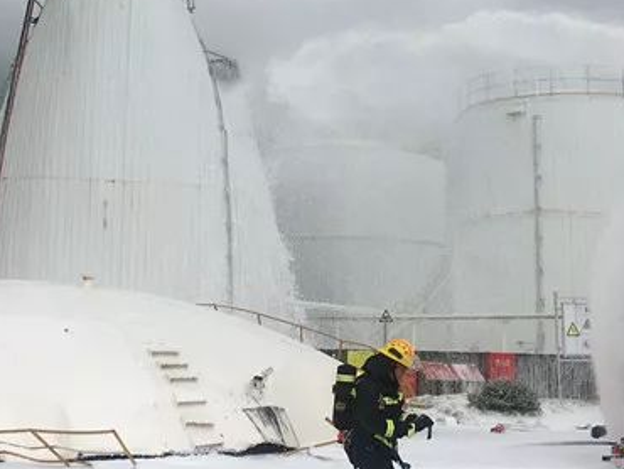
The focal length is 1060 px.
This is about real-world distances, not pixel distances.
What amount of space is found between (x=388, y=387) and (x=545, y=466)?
6.78 meters

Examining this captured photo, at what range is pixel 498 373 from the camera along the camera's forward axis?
28205mm

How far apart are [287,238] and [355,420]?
112 ft

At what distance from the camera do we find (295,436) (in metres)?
15.7

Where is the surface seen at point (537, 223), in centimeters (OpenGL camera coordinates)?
(731, 36, -3420)

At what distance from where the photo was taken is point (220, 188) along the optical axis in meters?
26.5

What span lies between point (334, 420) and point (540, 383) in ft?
65.2

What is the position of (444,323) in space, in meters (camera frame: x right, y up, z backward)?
(4.39, -2.91, -35.20)

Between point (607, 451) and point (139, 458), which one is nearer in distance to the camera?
point (139, 458)

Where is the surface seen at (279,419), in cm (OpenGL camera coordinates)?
(-47, -264, -1553)

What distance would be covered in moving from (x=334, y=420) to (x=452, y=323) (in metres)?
27.1

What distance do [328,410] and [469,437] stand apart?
2894 millimetres

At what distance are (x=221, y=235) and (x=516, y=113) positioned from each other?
42.5 ft

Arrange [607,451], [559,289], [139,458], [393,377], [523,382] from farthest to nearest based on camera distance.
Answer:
[559,289]
[523,382]
[607,451]
[139,458]
[393,377]

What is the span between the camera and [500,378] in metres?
27.0

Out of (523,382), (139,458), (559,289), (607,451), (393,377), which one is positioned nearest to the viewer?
(393,377)

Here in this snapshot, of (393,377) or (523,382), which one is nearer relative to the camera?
(393,377)

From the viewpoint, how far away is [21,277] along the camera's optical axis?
25147 millimetres

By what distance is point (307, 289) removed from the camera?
4180 centimetres

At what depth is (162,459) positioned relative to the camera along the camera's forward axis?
13678 mm

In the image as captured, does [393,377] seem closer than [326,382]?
Yes

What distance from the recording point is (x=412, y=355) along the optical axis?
8184mm

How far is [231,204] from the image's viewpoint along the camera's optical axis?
2676 cm
